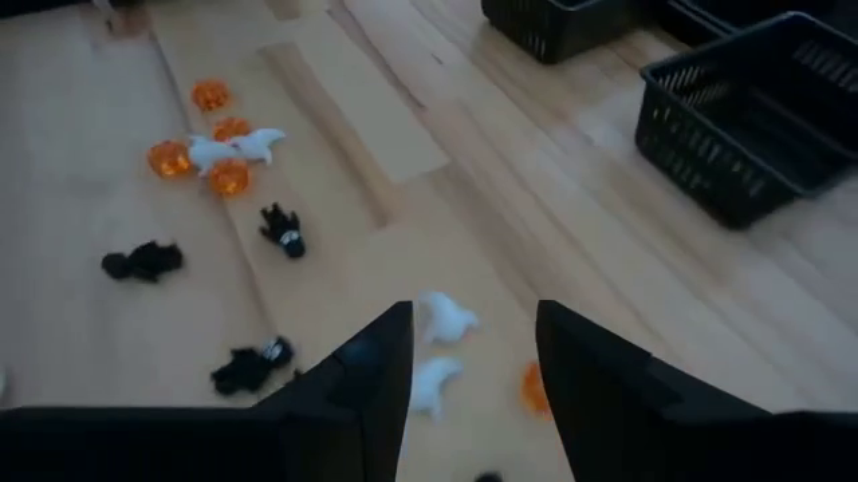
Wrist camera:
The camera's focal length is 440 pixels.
Operator: If the small white ghost-shaped trinket at [451, 319] and the orange pumpkin at [168, 158] got mixed up and traded places, where would the small white ghost-shaped trinket at [451, 319] sit relative to the orange pumpkin at [168, 158] afterward, left or right?
Robot: left
Operator: If an outpainting tool extended the scene outward past the small white ghost-shaped trinket at [451, 319], away from the orange pumpkin at [168, 158], which border would grow, left or right?
Robot: right
Operator: To centre the black slotted bin at [784, 133] by trimming the frame, which side should I trim, right or left?
Robot: left
Operator: If you crop this photo from the top edge downward, is the small white ghost-shaped trinket at [451, 319] the last of the two to be cut away, compared with the orange pumpkin at [168, 158]?
Robot: yes
Operator: If the wrist turned the camera toward the black slotted bin at [784, 133], would it be turning left or right?
Robot: right
Operator: Pulling a blind down over this picture from the top, which disappears first: the small white ghost-shaped trinket at [451, 319] or the orange pumpkin at [168, 158]?
Robot: the orange pumpkin
